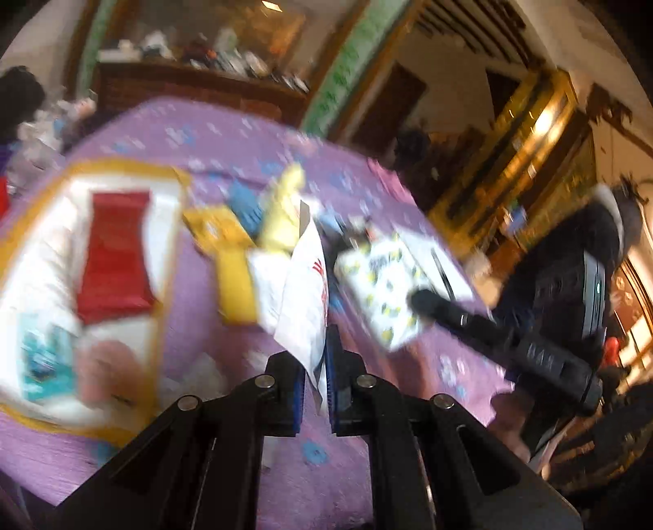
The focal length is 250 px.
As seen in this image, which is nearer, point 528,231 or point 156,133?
point 156,133

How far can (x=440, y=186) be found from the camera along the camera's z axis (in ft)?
9.393

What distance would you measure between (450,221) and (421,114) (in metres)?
2.933

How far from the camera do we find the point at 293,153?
58.8 cm

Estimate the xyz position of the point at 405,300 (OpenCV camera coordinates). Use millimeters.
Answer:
(67, 24, 179)

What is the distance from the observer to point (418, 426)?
62mm

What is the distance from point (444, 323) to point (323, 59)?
55.72 inches

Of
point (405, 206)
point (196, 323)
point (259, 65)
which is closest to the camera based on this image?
point (196, 323)

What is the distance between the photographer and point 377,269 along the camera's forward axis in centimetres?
18.5

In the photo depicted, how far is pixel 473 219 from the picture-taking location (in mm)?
1953

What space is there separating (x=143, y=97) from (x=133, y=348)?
131.4 centimetres

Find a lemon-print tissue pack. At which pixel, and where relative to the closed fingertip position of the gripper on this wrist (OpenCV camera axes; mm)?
[380,285], offset (48, -22, 51)

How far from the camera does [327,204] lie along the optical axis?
46.2 centimetres

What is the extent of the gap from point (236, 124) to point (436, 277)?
619 mm

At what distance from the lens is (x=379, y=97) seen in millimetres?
3479

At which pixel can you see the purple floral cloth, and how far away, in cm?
(229, 139), 49.7 cm

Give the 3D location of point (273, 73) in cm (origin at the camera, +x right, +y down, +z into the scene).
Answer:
(-21.2, -100.6, 100.1)

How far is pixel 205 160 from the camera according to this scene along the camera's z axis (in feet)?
1.295

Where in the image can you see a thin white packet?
(304,302)

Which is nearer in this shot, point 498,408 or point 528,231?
point 498,408
